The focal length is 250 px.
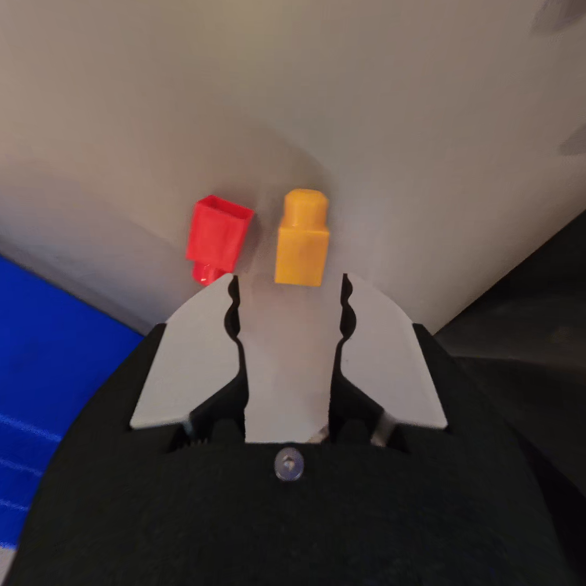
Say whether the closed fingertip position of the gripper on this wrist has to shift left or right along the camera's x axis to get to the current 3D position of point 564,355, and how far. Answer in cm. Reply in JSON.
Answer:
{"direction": "right", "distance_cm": 19.0}

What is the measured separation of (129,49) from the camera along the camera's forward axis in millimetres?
132

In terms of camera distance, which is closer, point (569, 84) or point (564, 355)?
point (569, 84)

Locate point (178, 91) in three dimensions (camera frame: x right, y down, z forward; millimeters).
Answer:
(-66, -115, 141)

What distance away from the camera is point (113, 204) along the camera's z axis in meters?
0.17

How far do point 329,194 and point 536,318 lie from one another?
18.3 centimetres

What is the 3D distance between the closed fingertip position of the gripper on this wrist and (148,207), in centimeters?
11.7

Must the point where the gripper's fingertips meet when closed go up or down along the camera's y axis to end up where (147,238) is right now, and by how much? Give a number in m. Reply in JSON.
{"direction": "up", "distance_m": 0.031}

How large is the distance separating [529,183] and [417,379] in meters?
0.18

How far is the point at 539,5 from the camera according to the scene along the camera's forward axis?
123 mm

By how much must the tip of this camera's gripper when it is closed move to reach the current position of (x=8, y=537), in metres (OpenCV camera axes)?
(-0.246, 0.222, 0.070)

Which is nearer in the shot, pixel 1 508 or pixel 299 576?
pixel 299 576

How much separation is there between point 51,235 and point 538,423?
1.281 feet

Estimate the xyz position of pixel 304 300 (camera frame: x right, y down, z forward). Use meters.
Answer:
(0.010, 0.006, 0.211)

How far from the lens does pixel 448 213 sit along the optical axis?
174mm

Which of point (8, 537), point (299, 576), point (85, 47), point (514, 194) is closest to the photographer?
point (299, 576)

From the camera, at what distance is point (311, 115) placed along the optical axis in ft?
0.48

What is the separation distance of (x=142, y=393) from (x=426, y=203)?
19.2cm

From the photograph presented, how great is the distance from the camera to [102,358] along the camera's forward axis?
0.610ft

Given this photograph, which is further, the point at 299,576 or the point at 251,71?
the point at 251,71

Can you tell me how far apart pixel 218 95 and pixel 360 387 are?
17.0cm

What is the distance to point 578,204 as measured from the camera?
0.556 ft

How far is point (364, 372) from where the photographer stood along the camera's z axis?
0.07 metres

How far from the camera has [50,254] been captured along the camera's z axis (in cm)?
19.2

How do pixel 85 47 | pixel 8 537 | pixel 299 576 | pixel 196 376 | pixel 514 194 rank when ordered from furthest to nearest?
pixel 8 537, pixel 514 194, pixel 85 47, pixel 196 376, pixel 299 576

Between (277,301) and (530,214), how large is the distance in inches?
7.69

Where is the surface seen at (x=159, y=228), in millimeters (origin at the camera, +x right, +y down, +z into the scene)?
(-99, -48, 181)
